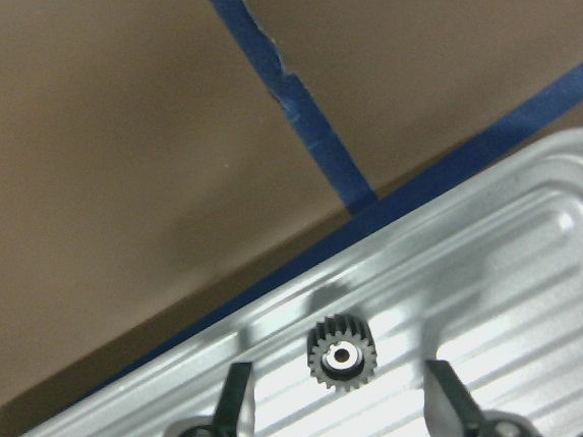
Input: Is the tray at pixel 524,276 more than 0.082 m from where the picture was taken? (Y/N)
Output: Y
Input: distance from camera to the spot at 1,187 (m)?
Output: 0.154 m
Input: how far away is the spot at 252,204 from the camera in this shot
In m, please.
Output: 0.150 m
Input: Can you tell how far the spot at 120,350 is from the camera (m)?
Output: 0.162 m
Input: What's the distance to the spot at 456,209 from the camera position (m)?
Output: 0.144 m
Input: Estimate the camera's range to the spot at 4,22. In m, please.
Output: 0.144 m
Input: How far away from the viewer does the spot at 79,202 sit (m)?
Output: 0.153 m
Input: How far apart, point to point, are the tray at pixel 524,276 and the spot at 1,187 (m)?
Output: 0.169 m
